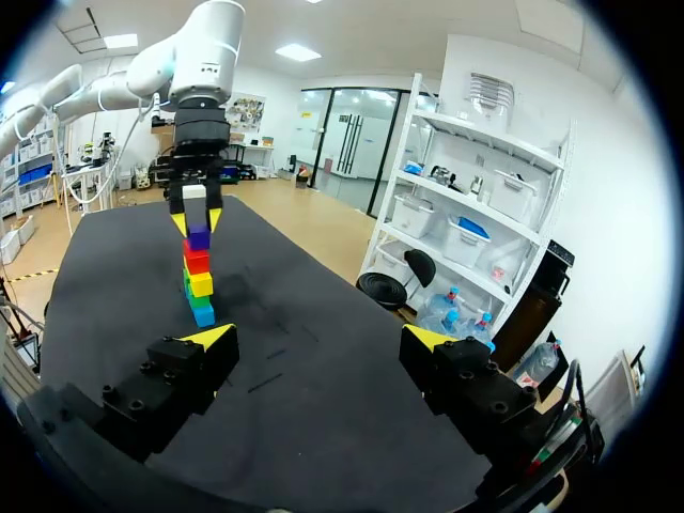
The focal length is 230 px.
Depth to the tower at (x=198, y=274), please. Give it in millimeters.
296 mm

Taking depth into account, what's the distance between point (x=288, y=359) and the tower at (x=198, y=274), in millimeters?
185 mm

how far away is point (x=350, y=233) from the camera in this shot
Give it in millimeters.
2839 mm

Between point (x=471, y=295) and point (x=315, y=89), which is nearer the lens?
point (x=471, y=295)

